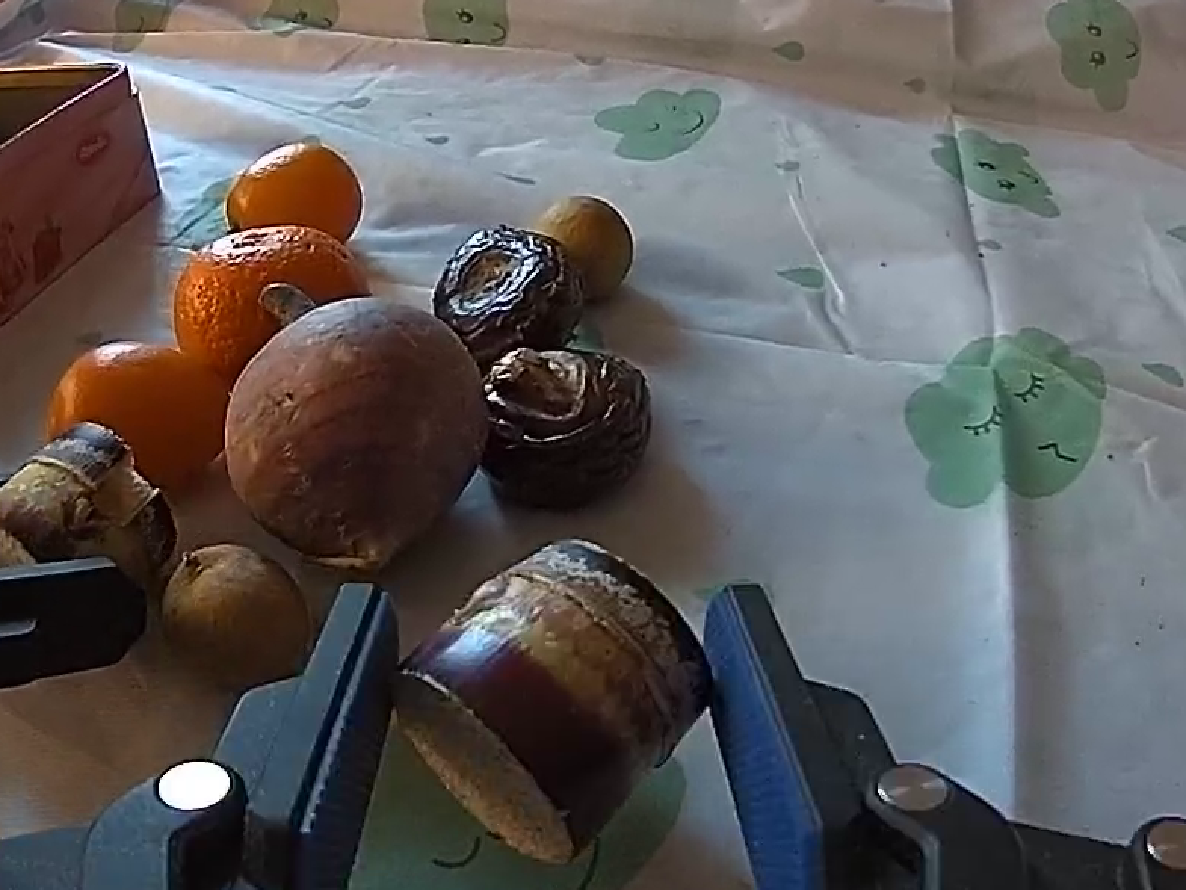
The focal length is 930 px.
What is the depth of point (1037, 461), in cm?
18.1
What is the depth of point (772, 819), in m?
0.08
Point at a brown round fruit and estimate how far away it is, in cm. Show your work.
Location: (352, 434)
Edge pixels: (271, 533), (440, 321)
Size in the image = √((440 - 271)² + (533 - 321)²) = 271 px
Physical size ≈ 4.6 cm
Distance = focal length · physical size / size in the image = 930 · 4.6 / 271 = 15.8 cm
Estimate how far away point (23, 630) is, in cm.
11.8
